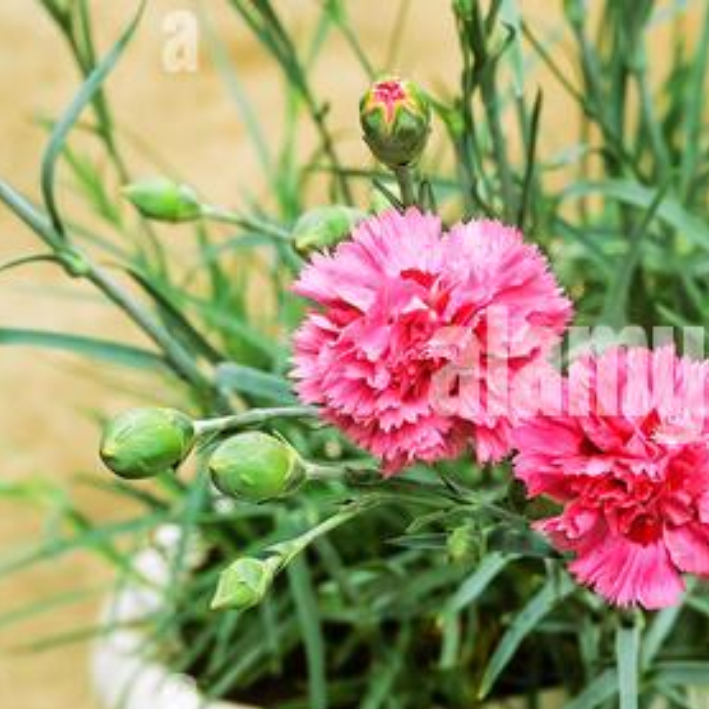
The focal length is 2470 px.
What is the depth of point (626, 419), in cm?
39.7
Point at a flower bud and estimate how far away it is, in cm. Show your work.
Location: (146, 442)
Opposite edges: (100, 455), (195, 429)
Size in pixels = sqrt((195 - 100)^2 + (455 - 429)^2) = 98 px
Actual size: about 1.7 cm
Distance from the camera = focal length * actual size / size in pixels = 2470 * 1.7 / 98 = 42.8 cm
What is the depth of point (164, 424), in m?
0.42
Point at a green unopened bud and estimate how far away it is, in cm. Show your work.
Location: (256, 467)
Opposite edges: (210, 462), (304, 473)
Size in pixels = sqrt((304 - 210)^2 + (473 - 462)^2) = 95 px
Actual size: about 1.6 cm
Distance from the camera = focal length * actual size / size in pixels = 2470 * 1.6 / 95 = 41.6 cm
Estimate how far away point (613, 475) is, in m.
0.40
